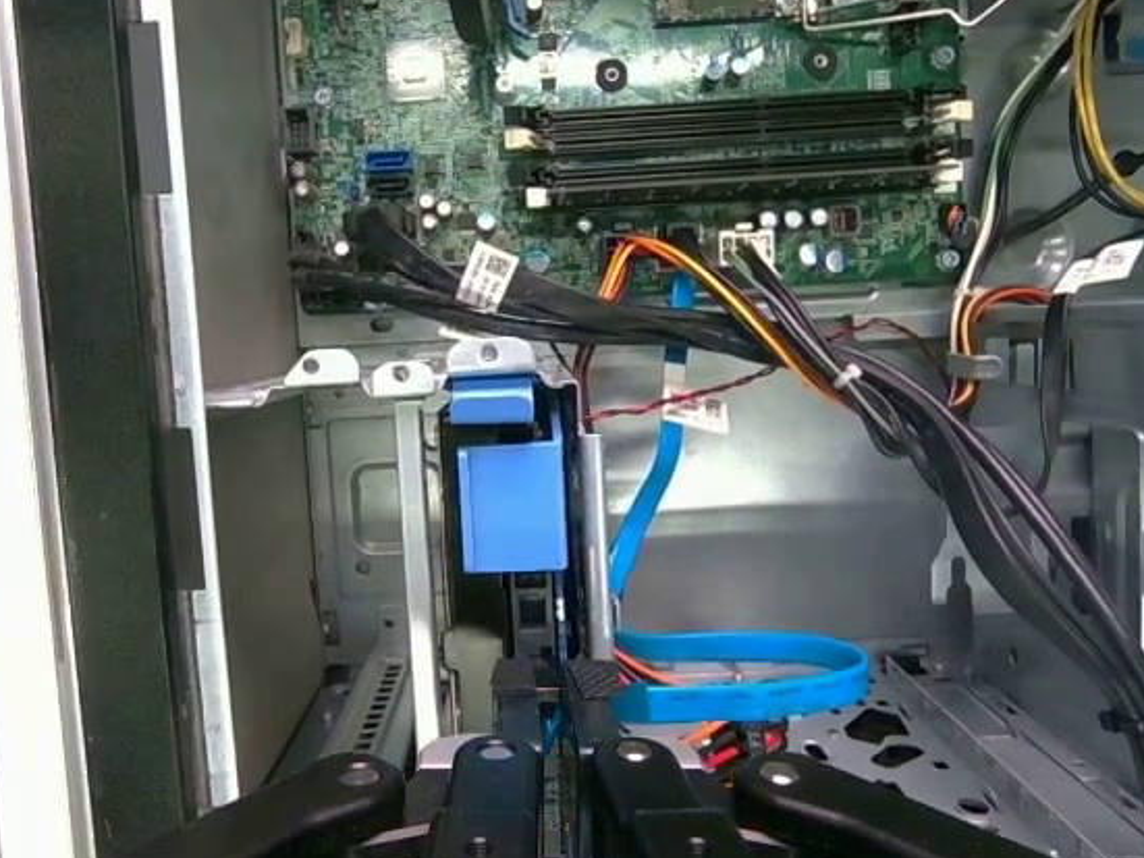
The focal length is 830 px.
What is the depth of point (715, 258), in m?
0.286
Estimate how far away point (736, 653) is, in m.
0.218
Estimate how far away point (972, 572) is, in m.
0.266
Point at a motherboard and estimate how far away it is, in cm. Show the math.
Position in the image: (547, 65)
Endpoints: (283, 81), (960, 81)
Apparent size = 960 - 283 = 677 px
Real size ≈ 24.7 cm
Depth = focal length · real size / apparent size = 830 · 24.7 / 677 = 30.3 cm
